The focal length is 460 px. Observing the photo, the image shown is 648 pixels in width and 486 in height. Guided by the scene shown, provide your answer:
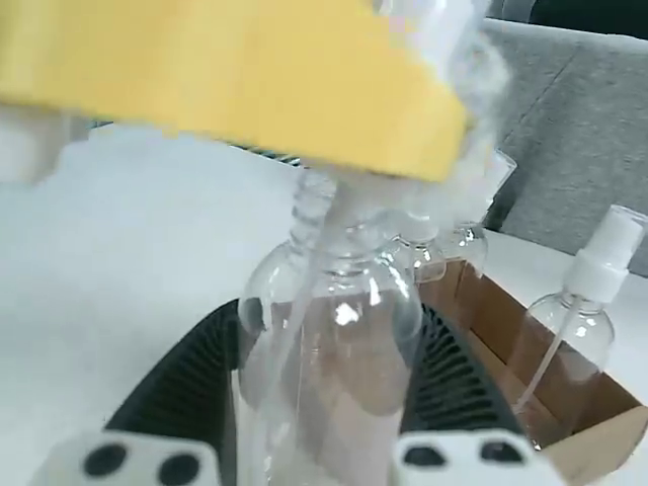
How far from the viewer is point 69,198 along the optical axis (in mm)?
554

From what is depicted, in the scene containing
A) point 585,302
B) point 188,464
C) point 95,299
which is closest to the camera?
point 188,464

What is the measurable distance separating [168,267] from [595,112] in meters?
0.408

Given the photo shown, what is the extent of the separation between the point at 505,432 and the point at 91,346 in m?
0.333

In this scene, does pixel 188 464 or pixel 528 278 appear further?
pixel 528 278

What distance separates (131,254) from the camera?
45.1 cm

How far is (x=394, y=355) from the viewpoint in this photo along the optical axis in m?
0.110

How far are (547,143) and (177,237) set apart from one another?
1.251 ft

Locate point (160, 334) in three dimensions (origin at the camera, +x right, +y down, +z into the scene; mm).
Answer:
(-133, 70, 352)

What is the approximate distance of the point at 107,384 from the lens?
1.008ft

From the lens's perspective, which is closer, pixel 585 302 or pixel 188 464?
pixel 188 464

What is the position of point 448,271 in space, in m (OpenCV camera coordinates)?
(0.074, 0.018, 0.297)

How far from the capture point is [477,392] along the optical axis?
9.0 cm

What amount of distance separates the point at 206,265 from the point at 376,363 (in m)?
0.358

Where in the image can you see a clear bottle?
(329, 354)

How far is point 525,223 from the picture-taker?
486 millimetres

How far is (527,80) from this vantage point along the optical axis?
41.9cm

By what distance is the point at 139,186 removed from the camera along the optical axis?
0.597 m
